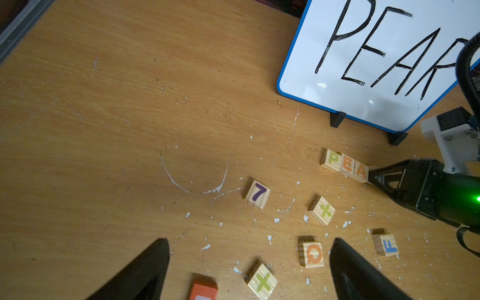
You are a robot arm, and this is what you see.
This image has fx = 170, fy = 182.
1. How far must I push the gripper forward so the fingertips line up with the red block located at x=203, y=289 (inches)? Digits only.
1.7
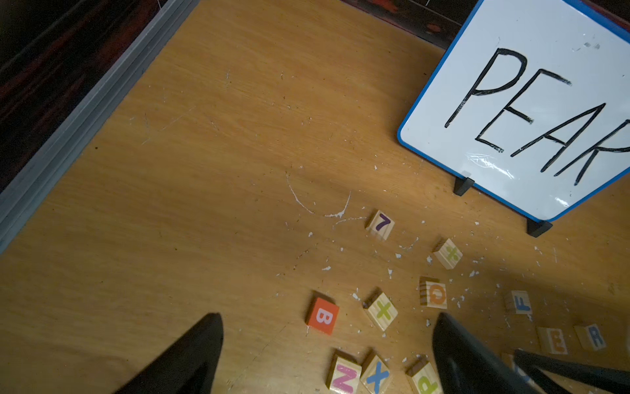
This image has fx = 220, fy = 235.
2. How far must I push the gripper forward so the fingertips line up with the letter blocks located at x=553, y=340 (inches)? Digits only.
5.3
